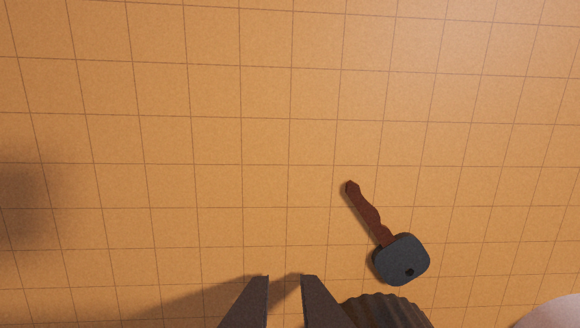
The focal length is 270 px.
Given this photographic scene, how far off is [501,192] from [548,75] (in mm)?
46

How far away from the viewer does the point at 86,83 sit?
0.088 m

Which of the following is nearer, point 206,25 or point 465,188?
point 206,25

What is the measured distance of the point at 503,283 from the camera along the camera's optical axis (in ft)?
0.407

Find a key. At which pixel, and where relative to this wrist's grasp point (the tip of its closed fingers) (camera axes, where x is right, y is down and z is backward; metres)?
(390,247), offset (0.043, -0.013, 0.000)

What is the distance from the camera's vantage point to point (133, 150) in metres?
0.095

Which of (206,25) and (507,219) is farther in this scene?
(507,219)

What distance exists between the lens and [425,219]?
0.366 feet

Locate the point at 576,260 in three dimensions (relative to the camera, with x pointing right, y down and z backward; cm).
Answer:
(13.1, 4.4, -12.4)

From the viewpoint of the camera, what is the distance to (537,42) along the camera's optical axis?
0.313ft

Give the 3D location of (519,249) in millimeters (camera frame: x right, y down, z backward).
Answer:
(101, 38, -119)

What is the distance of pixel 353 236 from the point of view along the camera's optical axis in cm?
11.1

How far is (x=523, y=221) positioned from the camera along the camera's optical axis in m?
0.116

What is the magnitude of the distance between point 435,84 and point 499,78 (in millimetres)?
24

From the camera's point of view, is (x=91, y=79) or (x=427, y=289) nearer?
(x=91, y=79)

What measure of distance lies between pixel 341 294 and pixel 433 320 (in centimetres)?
4.8

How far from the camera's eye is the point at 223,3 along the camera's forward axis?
0.277ft

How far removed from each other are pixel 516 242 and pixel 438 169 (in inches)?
2.11
